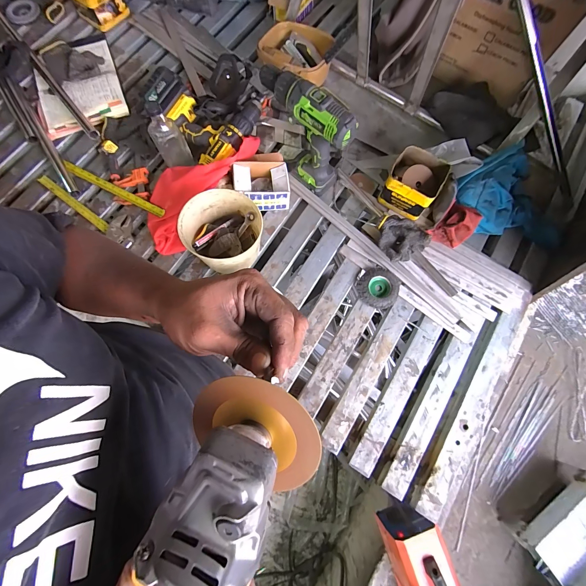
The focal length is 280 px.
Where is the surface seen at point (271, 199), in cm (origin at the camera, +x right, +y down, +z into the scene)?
(-5.1, -21.8, 66.2)

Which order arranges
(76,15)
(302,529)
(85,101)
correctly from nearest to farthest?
1. (85,101)
2. (76,15)
3. (302,529)

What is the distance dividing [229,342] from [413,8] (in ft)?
2.82

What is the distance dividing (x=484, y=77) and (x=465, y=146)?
0.24 metres

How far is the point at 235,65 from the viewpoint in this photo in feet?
2.46

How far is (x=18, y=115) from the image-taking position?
0.75 m

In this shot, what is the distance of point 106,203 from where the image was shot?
703 mm

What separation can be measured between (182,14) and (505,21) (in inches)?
34.18

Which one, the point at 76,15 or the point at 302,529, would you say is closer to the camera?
the point at 76,15

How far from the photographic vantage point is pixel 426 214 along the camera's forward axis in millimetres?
714

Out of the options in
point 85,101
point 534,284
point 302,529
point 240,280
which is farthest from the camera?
point 302,529

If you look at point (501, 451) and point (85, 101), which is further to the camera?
point (501, 451)

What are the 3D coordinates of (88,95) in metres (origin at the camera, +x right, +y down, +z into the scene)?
(-0.536, -0.518, 0.743)

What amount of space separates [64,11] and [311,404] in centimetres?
130.6

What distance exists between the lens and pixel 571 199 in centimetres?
72.3

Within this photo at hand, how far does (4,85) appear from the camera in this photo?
0.76 meters

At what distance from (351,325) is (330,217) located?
0.27 metres

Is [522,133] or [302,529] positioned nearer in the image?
[522,133]

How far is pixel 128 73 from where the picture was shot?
2.687 ft

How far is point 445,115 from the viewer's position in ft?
2.41

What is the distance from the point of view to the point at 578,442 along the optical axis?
113.1 cm

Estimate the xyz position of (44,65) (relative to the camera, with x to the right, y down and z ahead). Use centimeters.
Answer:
(-67.1, -61.5, 76.6)

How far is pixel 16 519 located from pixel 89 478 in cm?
5.2
